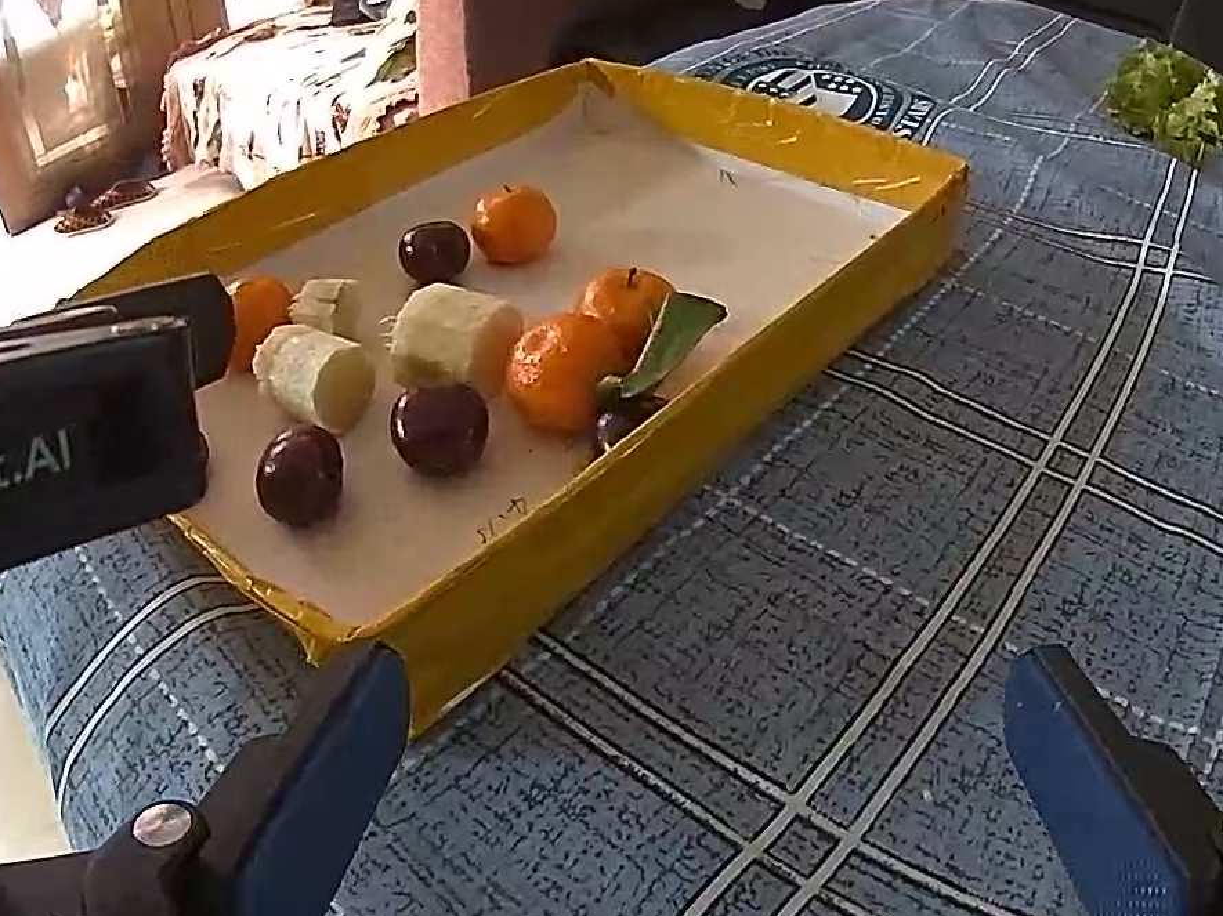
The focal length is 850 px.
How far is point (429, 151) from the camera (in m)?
0.387
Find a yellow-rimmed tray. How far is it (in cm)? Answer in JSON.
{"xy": [774, 209], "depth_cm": 38.8}
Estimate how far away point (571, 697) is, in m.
0.196
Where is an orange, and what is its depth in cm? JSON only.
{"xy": [567, 352], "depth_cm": 25.0}
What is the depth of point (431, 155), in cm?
38.9
